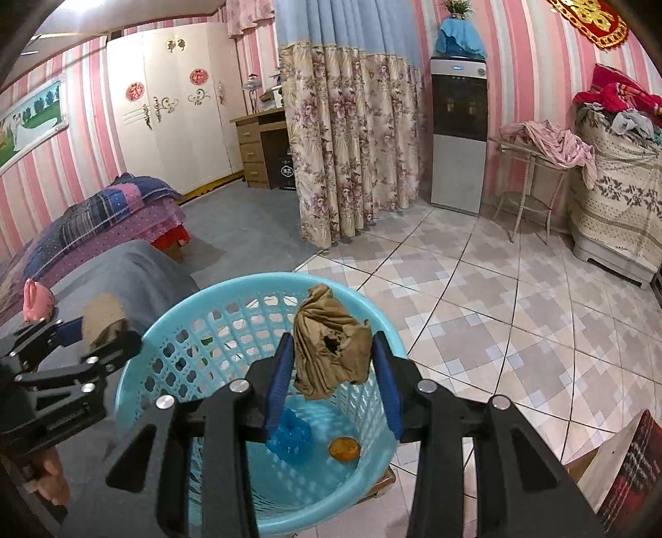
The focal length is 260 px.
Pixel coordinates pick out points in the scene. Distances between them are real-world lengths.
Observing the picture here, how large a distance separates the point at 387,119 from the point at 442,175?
55.8 cm

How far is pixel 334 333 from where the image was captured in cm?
11.2

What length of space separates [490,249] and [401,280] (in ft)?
1.853

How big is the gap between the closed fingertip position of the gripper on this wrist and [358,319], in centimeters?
9.6

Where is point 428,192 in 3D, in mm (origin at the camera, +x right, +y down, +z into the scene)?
(683, -557, 1642)

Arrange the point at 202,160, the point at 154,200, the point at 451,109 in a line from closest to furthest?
the point at 154,200, the point at 451,109, the point at 202,160

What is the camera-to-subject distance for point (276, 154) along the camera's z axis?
2105 millimetres

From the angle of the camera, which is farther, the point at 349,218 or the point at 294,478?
the point at 349,218

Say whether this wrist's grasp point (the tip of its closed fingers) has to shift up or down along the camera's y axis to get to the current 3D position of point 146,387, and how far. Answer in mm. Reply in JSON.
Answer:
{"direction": "down", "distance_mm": 77}

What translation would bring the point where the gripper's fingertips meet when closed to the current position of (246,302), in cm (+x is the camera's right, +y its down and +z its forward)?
(-9.7, -0.2, 14.8)

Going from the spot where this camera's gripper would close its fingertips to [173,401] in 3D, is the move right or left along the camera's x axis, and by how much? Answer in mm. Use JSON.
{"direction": "left", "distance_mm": 51}

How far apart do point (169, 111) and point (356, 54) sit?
2.167m

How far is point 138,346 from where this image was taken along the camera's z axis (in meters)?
0.137

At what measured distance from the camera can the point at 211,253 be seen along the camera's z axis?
4.567 ft

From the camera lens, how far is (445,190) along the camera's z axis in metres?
1.477

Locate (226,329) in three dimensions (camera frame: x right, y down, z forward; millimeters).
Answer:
(-130, 72, 291)

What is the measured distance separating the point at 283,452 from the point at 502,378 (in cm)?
65.7

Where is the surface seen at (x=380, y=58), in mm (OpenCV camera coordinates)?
(240, -1044, 908)

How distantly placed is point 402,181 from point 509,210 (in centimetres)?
83.3

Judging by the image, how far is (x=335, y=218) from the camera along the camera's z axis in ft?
3.771

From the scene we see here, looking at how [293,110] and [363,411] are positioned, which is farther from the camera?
[293,110]

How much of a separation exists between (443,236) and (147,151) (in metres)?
2.696

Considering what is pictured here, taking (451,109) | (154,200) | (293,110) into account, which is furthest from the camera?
(451,109)

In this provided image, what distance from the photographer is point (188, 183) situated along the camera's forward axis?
2340mm

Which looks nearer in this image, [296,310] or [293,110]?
[296,310]

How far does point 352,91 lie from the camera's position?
889mm

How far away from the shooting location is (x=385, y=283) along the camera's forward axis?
100.6cm
